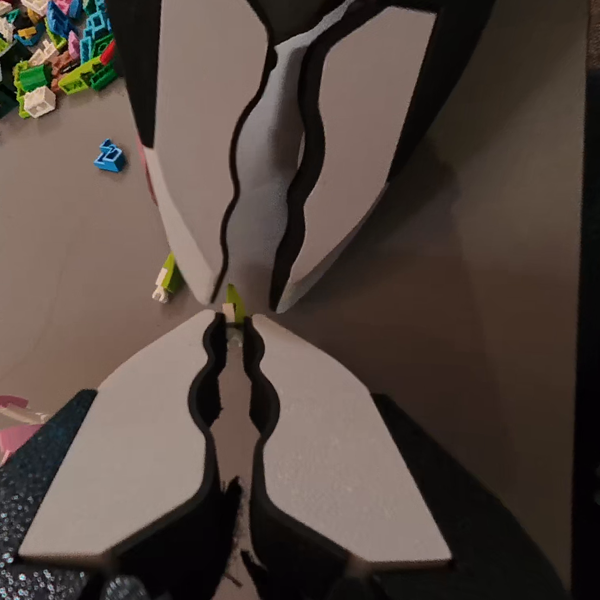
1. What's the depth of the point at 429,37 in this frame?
about 0.126 m
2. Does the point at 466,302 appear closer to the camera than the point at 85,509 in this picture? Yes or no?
no
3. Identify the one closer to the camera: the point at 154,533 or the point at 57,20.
the point at 154,533
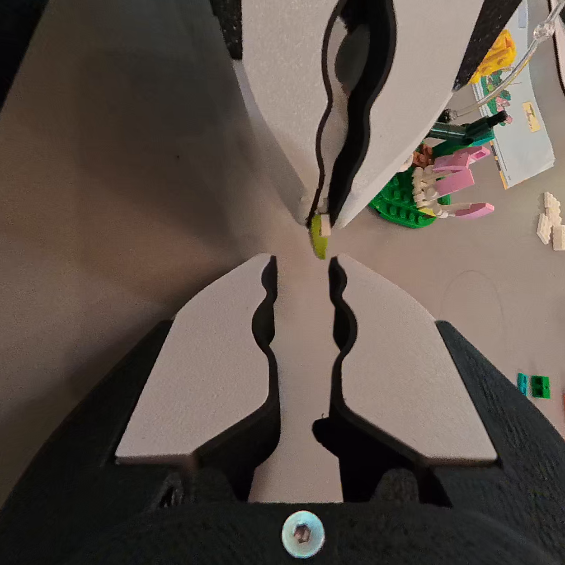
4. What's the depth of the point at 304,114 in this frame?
about 0.102 m
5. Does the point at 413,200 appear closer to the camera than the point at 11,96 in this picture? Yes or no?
no
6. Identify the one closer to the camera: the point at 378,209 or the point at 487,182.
the point at 378,209
